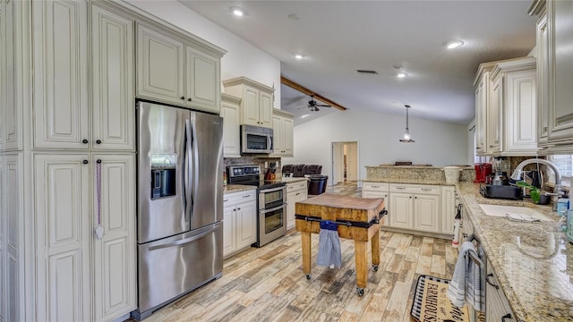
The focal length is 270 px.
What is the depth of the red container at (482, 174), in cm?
393.6
